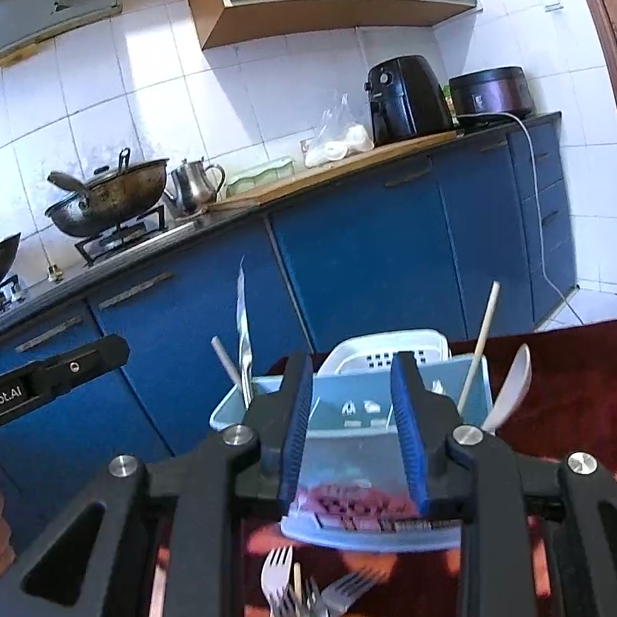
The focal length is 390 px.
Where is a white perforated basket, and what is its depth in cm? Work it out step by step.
Pixel: (363, 352)
Opposite edges: (326, 359), (447, 342)
Size in pixels = √((447 - 326)² + (359 - 342)²) = 122 px
True size ≈ 13.0 cm
Distance from the camera = focal length × true size / size in pixels = 390 × 13.0 / 122 = 41.6 cm
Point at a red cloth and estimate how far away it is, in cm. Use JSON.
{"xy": [611, 395], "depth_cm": 31.1}
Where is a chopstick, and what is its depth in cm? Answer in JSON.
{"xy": [492, 301], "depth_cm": 23.6}
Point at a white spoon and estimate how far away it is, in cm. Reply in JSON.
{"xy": [513, 393], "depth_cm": 20.7}
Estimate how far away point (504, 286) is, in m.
1.20
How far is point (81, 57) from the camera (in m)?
0.85
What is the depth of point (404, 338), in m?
0.40
